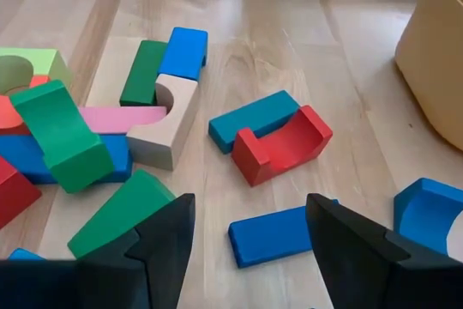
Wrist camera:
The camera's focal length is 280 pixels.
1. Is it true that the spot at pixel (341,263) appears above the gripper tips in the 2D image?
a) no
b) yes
a) no
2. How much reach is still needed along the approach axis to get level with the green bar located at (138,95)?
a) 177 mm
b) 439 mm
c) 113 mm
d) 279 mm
c) 113 mm
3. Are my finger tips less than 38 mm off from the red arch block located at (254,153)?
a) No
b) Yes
a) No
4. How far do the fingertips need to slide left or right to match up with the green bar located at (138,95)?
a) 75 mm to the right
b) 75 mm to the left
b) 75 mm to the left
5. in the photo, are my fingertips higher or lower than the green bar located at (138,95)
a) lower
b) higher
a) lower
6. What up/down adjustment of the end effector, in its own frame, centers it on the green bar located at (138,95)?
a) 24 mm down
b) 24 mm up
b) 24 mm up
